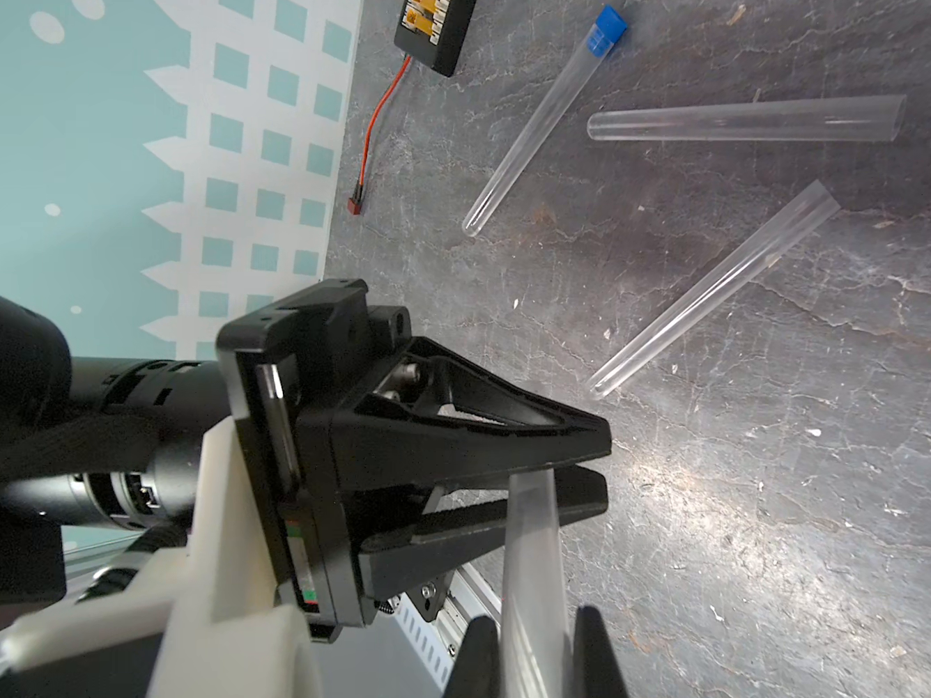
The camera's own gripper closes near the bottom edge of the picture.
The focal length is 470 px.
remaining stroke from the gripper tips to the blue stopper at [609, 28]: 25 cm
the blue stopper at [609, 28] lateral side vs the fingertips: Right
